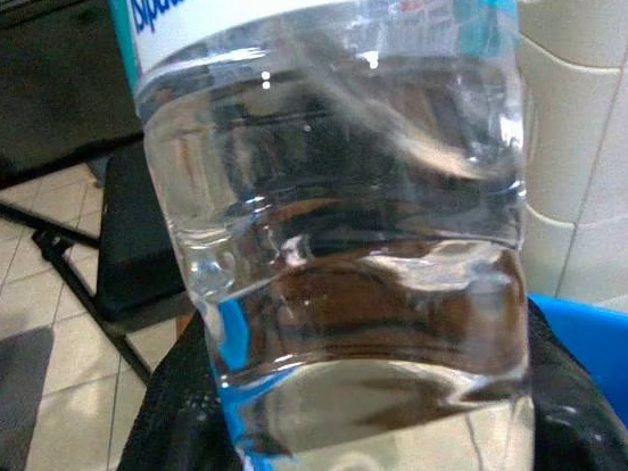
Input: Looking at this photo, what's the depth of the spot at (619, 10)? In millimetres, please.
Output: Maybe 308 mm.
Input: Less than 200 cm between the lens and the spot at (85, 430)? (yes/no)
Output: Yes
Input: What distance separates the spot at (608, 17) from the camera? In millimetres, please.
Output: The depth is 312 mm.
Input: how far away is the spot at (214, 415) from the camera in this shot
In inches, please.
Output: Somewhere near 2.4 in.
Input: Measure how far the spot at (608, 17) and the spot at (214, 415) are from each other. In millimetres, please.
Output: Somewhere around 372 mm.
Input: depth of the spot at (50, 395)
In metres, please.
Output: Somewhere near 0.937 m.
